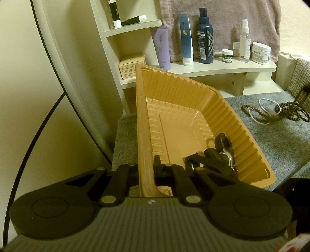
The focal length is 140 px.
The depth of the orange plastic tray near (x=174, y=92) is 0.298 metres.
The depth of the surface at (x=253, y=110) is 0.311 metres.
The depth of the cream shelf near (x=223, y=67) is 0.308 metres.
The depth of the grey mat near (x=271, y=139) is 0.236 metres.
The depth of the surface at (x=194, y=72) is 0.311 metres.
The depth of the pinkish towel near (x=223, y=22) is 0.285 metres.
